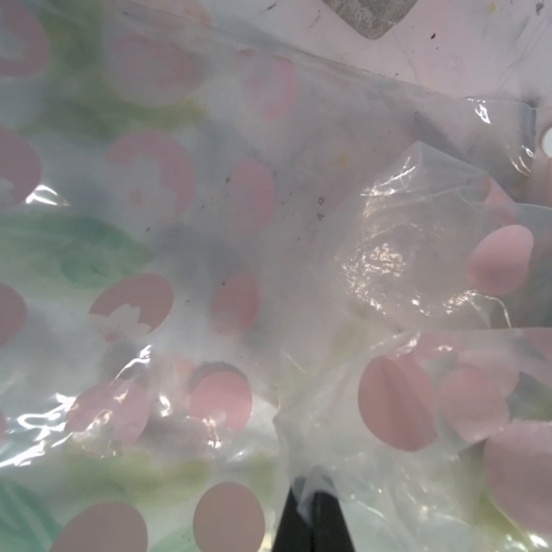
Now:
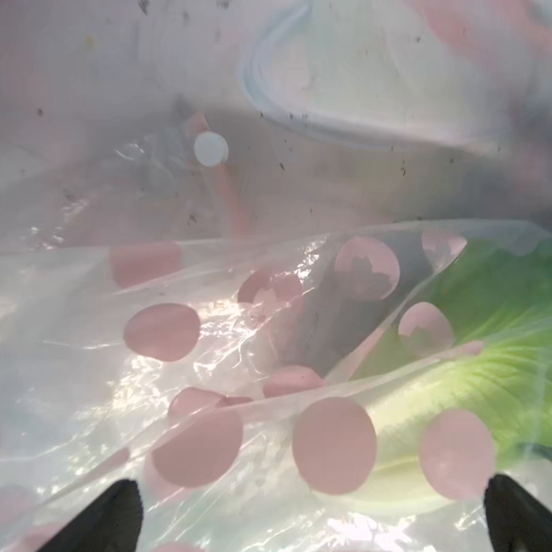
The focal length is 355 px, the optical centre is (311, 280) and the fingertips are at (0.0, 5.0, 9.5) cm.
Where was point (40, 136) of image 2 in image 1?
[422, 54]
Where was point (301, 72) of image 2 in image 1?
out of view
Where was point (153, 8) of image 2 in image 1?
[544, 14]
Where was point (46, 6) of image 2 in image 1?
out of view
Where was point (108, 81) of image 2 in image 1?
[489, 46]
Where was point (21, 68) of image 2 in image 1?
out of view
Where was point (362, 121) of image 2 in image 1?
out of view
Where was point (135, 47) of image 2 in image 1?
[518, 34]
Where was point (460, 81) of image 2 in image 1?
out of view
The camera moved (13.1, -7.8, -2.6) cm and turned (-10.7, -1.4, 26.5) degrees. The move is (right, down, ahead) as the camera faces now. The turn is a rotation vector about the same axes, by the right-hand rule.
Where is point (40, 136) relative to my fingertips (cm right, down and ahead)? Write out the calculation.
In image 1: (422, 54)
Lens distortion: small
Corrected for the turn = (422, 54) rotated by (10.7, 1.4, -26.5) degrees = (301, -88)
Disparity in x = 301 - 40 = 261 px
Pixels from centre = 301 - 311 = -10 px
Depth = (focal length × move right - pixels from centre × move ahead) / disparity = (355 × 13.1 - (-10) × (-2.6)) / 261 = (4650.5 - 26) / 261 = 4624.5 / 261 = 17.7 cm
Right of the camera ≈ -13.5 cm
Down from the camera ≈ -6.8 cm
From the fingertips = (right, down, depth) - fingertips = (-13.5, -6.8, 17.7) - (0.0, 5.0, 9.5) = (-13.5, -11.8, 8.2) cm
Between the fingers? no
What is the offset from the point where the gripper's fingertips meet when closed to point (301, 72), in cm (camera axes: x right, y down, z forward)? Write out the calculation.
In image 1: out of view, so can't triangulate
Depth by eye ≈ 21.2 cm
Right of the camera ≈ -0.6 cm
Down from the camera ≈ -11.7 cm
From the fingertips = (right, down, depth) - fingertips = (-0.6, -11.7, 21.2) - (0.0, 5.0, 9.5) = (-0.6, -16.7, 11.7) cm
Between the fingers? no
